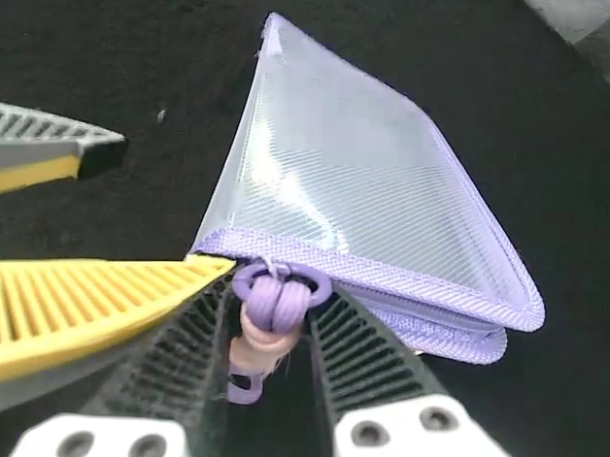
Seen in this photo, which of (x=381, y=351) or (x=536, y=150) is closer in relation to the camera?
(x=381, y=351)

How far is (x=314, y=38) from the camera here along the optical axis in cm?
32.6

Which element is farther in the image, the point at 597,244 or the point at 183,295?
the point at 597,244

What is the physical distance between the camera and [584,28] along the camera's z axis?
14.92 inches

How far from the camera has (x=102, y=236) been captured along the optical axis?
0.243 meters

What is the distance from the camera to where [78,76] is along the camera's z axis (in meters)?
0.269

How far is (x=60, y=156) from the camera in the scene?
0.172m

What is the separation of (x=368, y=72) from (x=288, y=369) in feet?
0.717

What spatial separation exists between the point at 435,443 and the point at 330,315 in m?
0.042

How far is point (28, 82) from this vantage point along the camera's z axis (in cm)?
26.0

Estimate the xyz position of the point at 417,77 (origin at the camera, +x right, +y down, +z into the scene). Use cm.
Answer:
(8.5, -11.5, 33.1)

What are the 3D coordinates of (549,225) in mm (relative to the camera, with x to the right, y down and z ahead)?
(169, -2, 300)

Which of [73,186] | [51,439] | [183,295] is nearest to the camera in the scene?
[51,439]

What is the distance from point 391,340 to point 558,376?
224 millimetres

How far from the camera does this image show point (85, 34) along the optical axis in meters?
0.281

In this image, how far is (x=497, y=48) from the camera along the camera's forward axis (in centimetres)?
36.1

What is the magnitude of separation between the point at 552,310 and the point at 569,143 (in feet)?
0.448

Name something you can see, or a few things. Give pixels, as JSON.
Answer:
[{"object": "purple mesh pouch", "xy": [355, 189]}]
